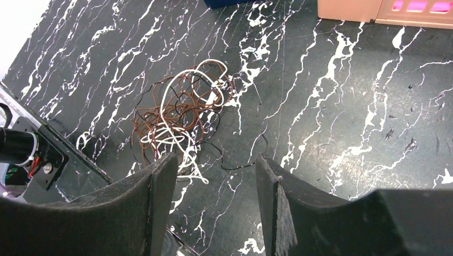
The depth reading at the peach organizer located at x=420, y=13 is 24.4 cm.
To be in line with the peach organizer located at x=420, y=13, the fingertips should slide 21.6 cm right.
